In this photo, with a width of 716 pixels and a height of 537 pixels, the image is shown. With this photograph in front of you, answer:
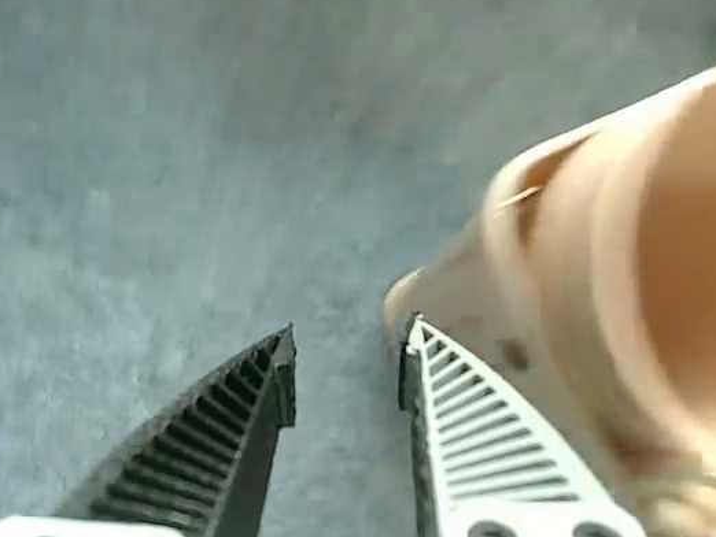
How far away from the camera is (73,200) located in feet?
0.90

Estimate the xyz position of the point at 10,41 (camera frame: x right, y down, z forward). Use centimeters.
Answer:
(-16.4, -10.7, 28.3)

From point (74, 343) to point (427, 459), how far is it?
216mm

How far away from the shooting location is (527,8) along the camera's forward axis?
0.31 m

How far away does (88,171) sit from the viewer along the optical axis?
27.6 cm

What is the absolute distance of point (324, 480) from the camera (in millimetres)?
266

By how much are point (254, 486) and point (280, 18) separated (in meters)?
0.25

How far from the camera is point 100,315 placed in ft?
0.88

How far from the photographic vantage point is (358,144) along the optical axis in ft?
0.95

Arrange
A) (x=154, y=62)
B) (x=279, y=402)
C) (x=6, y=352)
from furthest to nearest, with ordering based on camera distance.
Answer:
1. (x=154, y=62)
2. (x=6, y=352)
3. (x=279, y=402)

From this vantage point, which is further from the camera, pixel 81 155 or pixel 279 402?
pixel 81 155

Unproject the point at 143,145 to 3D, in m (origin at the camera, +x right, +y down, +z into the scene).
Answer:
(-0.099, -0.057, 0.280)

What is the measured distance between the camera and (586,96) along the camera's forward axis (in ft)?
1.00

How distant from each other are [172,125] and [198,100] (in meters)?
0.02

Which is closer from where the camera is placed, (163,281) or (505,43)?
(163,281)

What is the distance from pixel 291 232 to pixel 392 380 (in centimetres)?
8.0

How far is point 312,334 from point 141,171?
0.11 metres

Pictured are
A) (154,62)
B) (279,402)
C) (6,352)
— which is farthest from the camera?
(154,62)

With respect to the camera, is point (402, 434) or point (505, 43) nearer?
point (402, 434)

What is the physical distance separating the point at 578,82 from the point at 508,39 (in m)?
0.04

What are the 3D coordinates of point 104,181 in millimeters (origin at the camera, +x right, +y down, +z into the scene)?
(-115, -40, 276)

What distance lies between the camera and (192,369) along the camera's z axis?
0.878 feet

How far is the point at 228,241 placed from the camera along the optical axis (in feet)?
0.91
